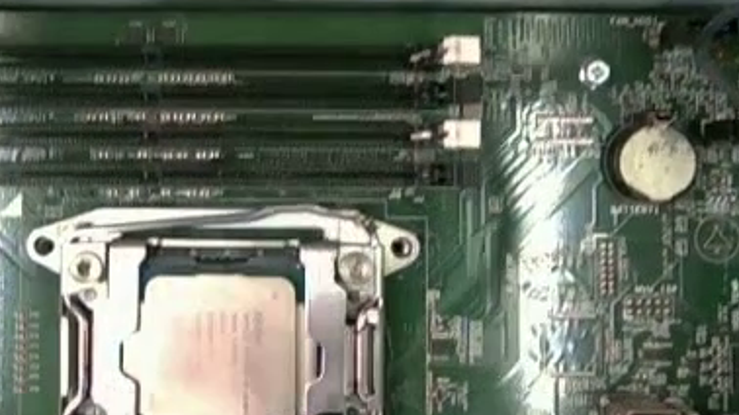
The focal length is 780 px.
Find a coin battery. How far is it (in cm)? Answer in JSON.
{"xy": [652, 157], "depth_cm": 20.0}
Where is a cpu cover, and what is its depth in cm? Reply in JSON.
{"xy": [94, 322], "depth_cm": 19.9}
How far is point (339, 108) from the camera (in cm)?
20.4
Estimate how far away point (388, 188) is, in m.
0.204
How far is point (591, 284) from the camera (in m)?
0.205
